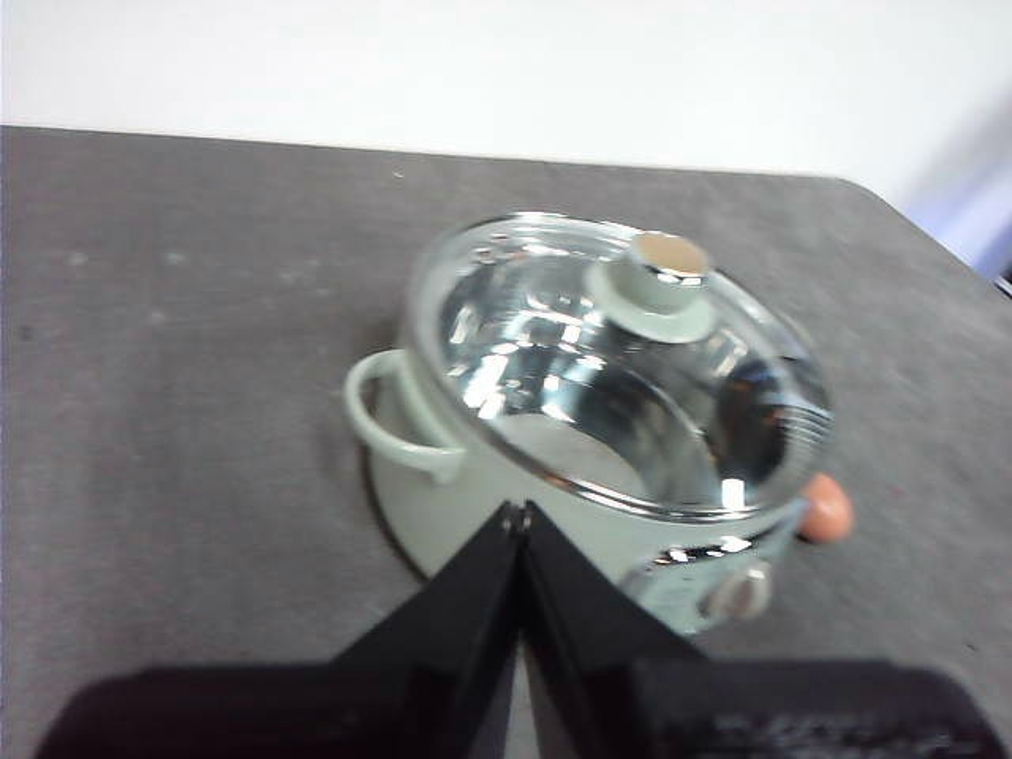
Operator: A box must be placed so both the egg at (827, 522) and the lid at (563, 364) are to its right in the image. Which one should it sit just beside, the egg at (827, 522) or the lid at (563, 364)?
Robot: the lid
Operator: If the aim is to nudge the egg at (827, 522) so it ends up nearer the lid at (563, 364), should the gripper contact the egg at (827, 522) on its left or right side from the camera's perspective?
Robot: right
